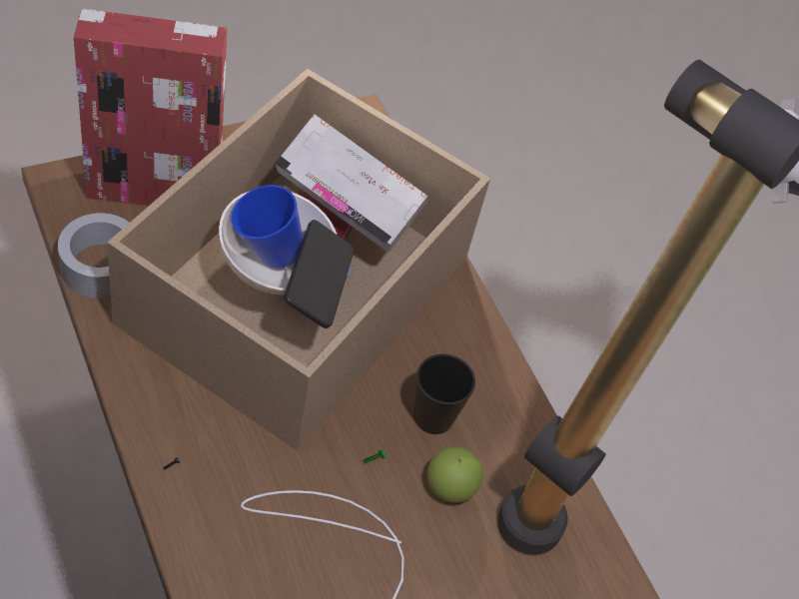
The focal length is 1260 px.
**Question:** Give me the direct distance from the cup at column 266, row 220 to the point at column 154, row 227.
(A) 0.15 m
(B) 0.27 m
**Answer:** A

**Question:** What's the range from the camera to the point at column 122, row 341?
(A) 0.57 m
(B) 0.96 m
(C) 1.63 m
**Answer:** C

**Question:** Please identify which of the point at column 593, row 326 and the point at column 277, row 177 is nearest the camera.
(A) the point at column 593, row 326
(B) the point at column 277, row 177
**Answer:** B

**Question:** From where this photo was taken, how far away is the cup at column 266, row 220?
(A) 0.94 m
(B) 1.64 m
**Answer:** B

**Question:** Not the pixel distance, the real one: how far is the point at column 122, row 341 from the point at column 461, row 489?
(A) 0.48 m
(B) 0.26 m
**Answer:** A

